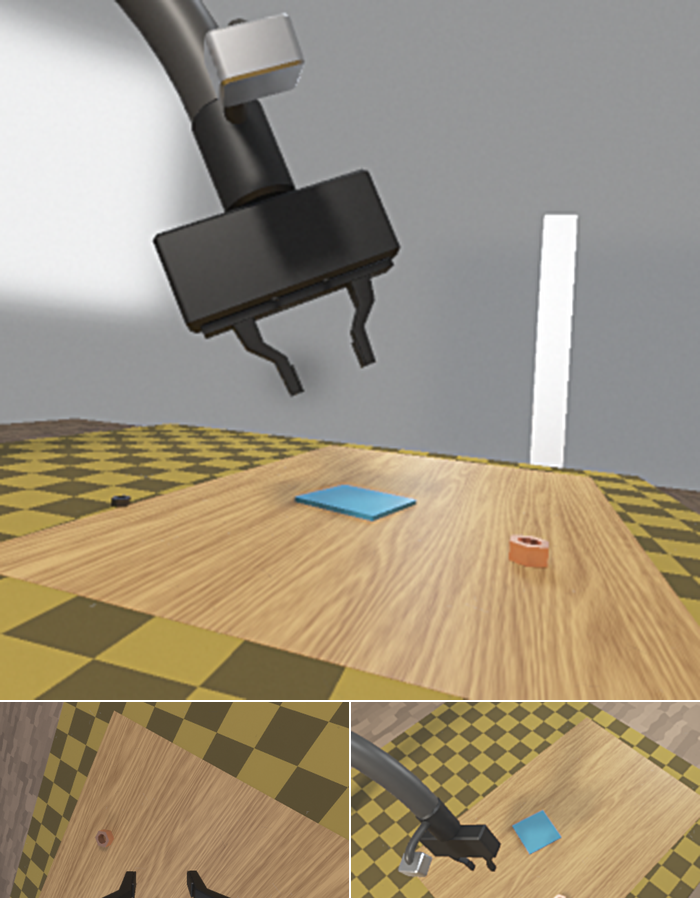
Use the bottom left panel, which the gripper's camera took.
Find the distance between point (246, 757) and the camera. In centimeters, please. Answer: 23.9 centimeters or so.
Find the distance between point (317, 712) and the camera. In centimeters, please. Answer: Around 21.7 centimeters.
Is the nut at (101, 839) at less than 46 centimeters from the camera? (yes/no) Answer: Yes
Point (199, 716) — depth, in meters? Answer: It's roughly 0.255 meters from the lens.
